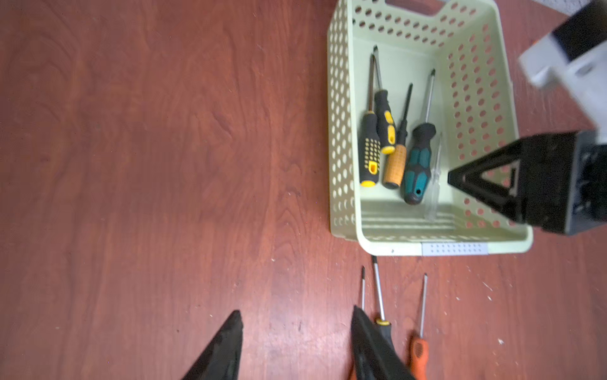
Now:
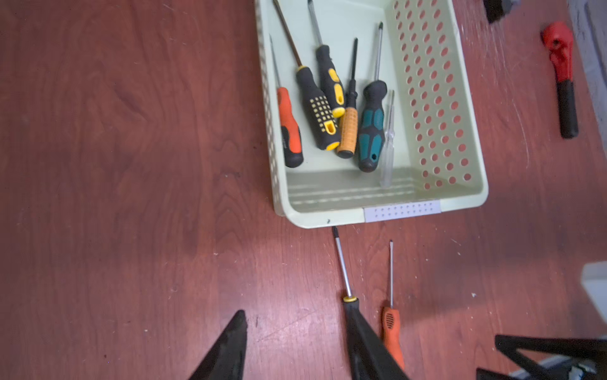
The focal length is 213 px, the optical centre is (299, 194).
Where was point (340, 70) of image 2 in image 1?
[395, 111]
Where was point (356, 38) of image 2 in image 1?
[411, 83]
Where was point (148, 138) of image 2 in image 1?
[232, 153]
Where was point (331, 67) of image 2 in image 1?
[387, 110]
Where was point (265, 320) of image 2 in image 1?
[306, 326]
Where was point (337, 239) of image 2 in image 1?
[375, 265]
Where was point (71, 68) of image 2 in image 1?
[183, 90]
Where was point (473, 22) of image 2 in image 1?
[523, 79]
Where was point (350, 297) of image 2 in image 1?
[383, 321]
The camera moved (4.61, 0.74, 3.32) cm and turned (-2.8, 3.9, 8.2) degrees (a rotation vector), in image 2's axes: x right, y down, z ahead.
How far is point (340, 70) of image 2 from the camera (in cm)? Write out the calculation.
In image 1: (395, 111)
Lens distortion: small, but non-square pixels can throw off triangulation
Depth ≈ 27.9 cm
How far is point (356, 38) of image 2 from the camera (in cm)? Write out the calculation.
In image 1: (411, 83)
Lens distortion: small, but non-square pixels can throw off triangulation
Depth ≈ 28.9 cm
